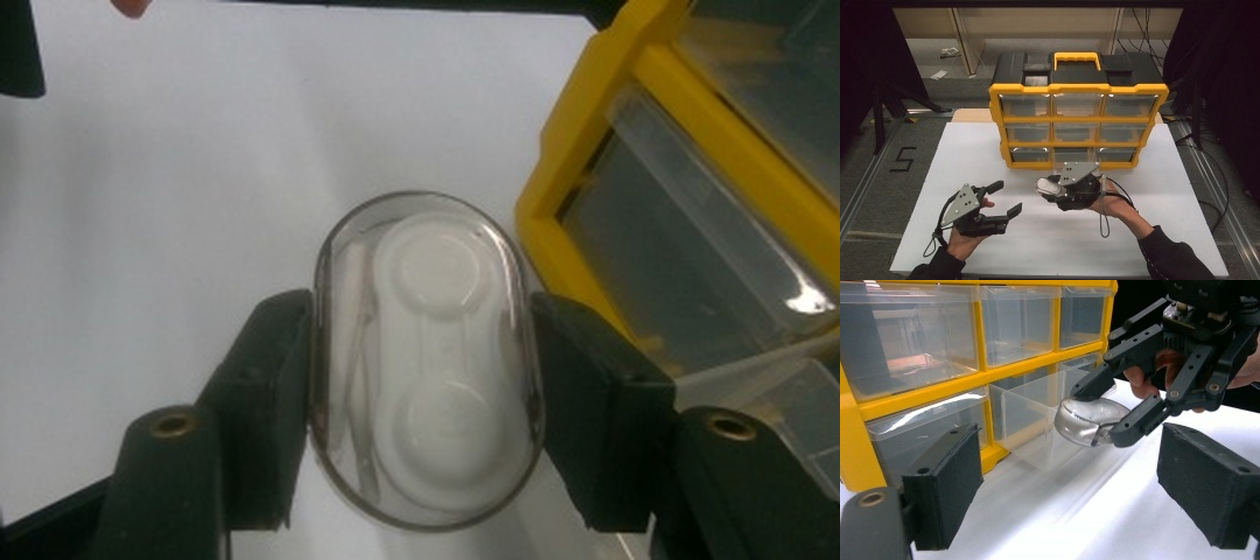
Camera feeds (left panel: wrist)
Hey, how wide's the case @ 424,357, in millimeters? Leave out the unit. 36
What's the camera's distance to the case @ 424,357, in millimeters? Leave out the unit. 81
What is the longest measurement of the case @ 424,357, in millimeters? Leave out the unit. 56
